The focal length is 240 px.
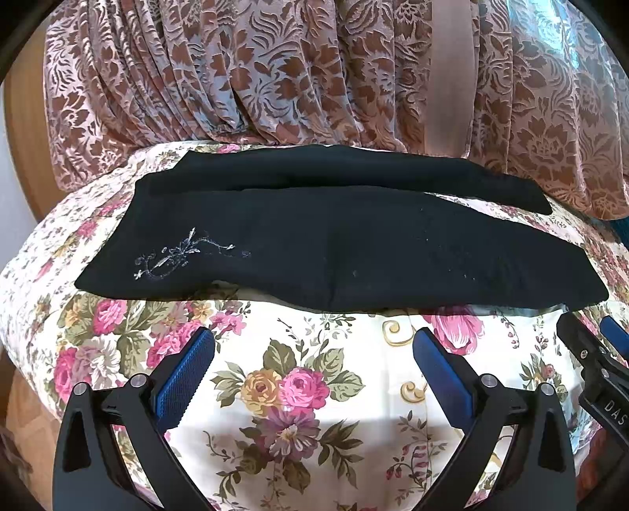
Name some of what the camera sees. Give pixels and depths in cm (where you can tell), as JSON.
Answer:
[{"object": "wooden panel", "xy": [19, 117]}, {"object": "pale embroidered sprig", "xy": [184, 253], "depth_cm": 23.4}, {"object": "flowered bedspread", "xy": [307, 393], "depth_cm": 14.8}]

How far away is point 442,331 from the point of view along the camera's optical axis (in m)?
0.177

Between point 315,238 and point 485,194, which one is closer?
point 315,238

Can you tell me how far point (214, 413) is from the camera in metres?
0.133

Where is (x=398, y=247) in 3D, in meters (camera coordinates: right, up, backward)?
(0.086, 0.016, -0.242)

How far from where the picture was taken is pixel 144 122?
1.399 ft

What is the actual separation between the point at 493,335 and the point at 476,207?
0.833ft

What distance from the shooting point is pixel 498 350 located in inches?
6.22

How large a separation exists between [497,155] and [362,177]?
0.451m

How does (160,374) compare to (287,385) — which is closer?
(160,374)

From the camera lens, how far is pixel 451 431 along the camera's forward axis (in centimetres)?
11.8

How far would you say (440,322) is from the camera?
0.601 feet

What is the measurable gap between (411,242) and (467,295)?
3.30 inches

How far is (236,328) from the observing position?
0.182 metres

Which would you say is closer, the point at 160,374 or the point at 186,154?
the point at 160,374

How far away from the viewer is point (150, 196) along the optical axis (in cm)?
31.3

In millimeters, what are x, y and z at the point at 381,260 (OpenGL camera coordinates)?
(64, 2, -229)

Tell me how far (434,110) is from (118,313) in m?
0.625
